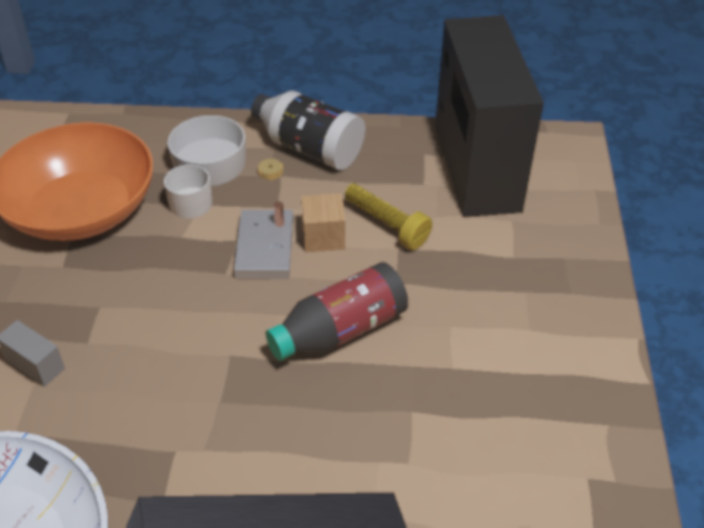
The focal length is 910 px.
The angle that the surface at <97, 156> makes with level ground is 45 deg.
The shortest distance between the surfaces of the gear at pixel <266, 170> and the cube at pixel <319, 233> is 8.1 cm.
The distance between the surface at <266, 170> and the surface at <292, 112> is 7.1 cm.
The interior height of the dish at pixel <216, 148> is 3.1 cm.
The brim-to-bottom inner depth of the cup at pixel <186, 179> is 3.1 cm.
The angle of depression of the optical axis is 46 deg.
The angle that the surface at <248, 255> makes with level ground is 0 deg.
